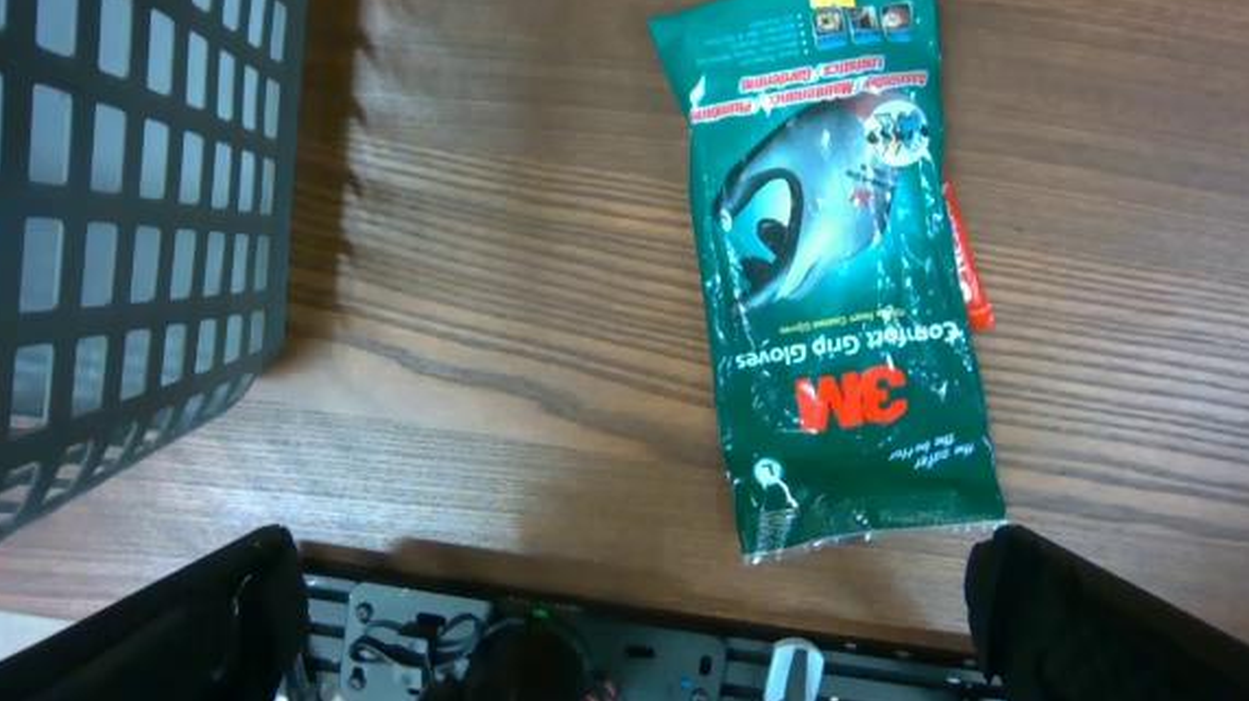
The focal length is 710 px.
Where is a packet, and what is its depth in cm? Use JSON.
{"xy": [800, 60], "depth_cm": 34.0}
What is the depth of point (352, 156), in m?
0.38
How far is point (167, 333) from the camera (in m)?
0.26
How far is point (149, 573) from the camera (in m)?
0.40
